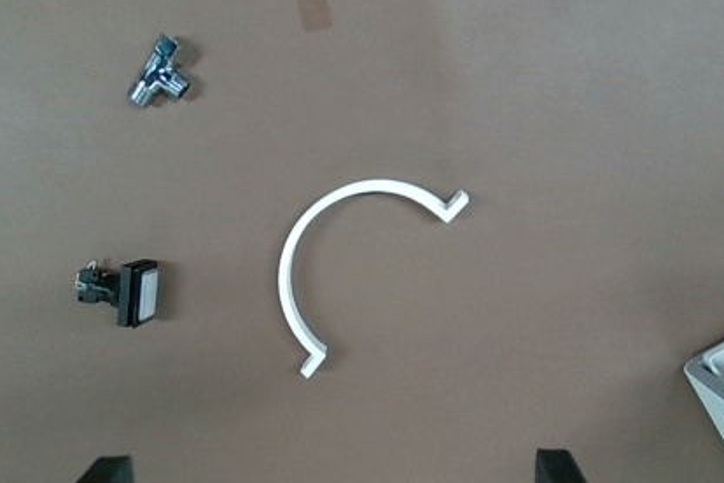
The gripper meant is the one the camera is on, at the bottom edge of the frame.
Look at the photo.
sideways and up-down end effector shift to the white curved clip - 0 mm to the right, then 48 mm up
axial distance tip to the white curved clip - 397 mm
